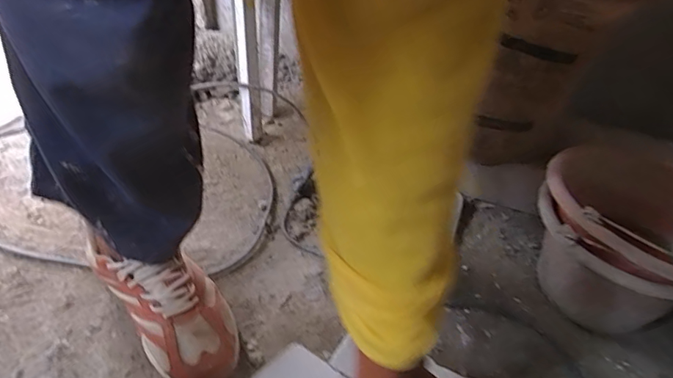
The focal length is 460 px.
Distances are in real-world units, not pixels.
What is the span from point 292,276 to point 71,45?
16.42 inches

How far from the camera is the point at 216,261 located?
0.684m

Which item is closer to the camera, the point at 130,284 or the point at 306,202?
the point at 130,284

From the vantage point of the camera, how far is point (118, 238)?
1.651 ft

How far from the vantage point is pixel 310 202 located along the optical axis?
30.87 inches

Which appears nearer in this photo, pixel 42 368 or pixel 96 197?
pixel 96 197

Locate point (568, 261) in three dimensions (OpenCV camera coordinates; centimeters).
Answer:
(29.4, 9.3, 56.8)

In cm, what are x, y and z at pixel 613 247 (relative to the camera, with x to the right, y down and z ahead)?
(32.0, 6.8, 51.8)

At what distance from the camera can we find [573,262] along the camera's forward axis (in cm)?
56.2

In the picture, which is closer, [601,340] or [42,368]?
[42,368]

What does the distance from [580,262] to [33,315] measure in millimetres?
701

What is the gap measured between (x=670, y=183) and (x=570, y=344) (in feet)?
0.859

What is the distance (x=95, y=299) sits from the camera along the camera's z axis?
0.623 metres

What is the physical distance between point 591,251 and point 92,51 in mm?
563

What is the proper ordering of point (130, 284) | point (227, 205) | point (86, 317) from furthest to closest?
point (227, 205) → point (86, 317) → point (130, 284)

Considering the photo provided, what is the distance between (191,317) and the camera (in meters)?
0.541

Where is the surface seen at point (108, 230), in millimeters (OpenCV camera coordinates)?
(-244, 46, 493)

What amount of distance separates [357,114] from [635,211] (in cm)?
61.7

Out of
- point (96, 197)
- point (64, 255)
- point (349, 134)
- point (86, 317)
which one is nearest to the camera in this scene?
point (349, 134)

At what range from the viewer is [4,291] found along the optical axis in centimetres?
62.2

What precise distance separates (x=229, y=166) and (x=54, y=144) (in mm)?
415

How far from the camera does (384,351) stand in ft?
0.879

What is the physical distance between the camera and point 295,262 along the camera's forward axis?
692 millimetres
